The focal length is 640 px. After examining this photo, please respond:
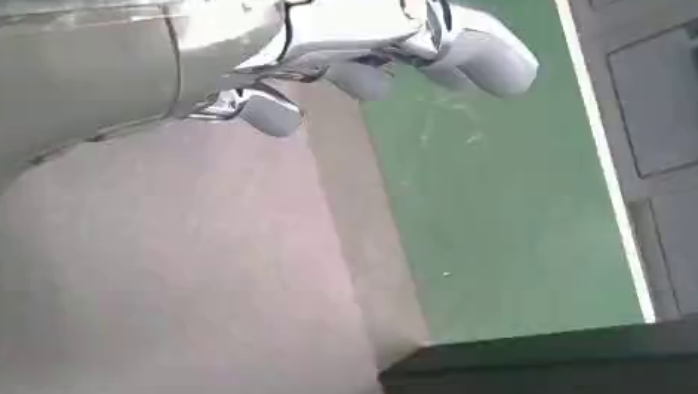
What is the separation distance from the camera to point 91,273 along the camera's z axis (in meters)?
0.214

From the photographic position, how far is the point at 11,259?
0.197 meters

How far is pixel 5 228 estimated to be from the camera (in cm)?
19.9

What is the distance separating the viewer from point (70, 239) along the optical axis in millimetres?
212

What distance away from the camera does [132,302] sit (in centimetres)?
22.1

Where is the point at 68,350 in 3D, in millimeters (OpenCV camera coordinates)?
(-88, 49, 202)

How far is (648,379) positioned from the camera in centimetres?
21.0

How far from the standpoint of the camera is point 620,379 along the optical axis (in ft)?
0.711

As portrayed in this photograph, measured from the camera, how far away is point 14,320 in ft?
0.633

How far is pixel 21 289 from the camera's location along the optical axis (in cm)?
19.7
